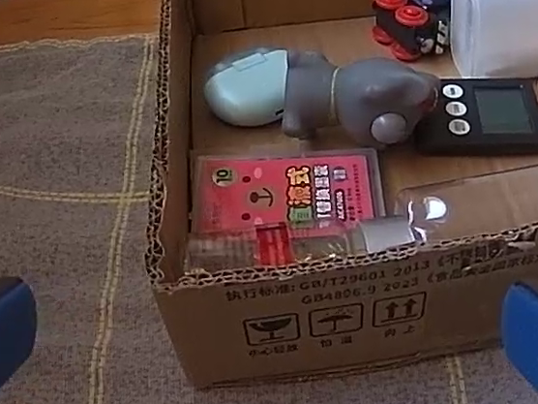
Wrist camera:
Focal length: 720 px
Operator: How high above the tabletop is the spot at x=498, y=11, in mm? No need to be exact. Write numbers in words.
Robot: Sixty-four millimetres.
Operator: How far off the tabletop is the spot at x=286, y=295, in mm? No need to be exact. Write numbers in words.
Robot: Sixty-six millimetres.
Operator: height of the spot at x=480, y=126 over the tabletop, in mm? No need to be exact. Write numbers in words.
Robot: Twenty-eight millimetres.
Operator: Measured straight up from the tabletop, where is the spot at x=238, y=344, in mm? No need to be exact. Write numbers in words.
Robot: Thirty-seven millimetres.
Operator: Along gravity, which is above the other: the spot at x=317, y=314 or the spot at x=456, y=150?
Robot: The spot at x=317, y=314.
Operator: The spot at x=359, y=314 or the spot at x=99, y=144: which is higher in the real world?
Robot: The spot at x=359, y=314.
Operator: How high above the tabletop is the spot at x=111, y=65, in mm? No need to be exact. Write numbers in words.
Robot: Zero millimetres.
